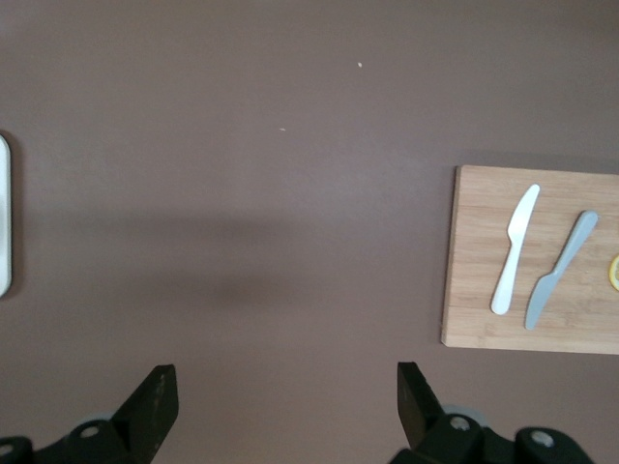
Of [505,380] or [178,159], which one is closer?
[178,159]

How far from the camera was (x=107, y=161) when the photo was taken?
1.547ft

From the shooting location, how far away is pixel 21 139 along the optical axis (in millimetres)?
466

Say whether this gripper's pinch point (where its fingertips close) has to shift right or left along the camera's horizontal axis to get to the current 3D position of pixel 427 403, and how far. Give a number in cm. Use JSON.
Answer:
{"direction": "right", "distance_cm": 4.7}

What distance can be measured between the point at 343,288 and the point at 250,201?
166 millimetres

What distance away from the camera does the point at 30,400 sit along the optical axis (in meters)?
0.49

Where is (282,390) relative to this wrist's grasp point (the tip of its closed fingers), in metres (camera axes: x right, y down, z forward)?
(-0.028, 0.151, 0.339)

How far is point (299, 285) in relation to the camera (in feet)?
1.61

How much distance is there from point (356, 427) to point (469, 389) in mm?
164

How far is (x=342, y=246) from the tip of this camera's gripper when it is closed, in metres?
0.33

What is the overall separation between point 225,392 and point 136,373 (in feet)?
0.40

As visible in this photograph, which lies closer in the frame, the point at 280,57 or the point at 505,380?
the point at 280,57

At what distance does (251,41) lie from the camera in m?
0.47

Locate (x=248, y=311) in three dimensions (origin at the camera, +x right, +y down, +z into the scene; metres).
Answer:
(-0.084, 0.103, 0.493)

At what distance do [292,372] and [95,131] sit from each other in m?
0.40

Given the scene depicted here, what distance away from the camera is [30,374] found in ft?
1.61

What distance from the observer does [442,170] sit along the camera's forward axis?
0.48 meters

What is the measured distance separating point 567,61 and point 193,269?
0.55m

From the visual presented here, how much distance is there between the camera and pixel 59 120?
466 millimetres

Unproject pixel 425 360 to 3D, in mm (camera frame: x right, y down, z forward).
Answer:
(153, 171, 505)

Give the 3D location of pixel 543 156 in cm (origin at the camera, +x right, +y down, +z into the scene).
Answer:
(30.3, -10.2, 48.7)

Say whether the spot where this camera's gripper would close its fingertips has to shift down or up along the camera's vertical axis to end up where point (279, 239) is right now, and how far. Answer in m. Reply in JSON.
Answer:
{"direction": "up", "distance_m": 0.052}

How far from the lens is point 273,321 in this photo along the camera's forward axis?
1.623ft

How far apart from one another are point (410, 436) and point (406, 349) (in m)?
0.39

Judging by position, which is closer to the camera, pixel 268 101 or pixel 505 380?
pixel 268 101
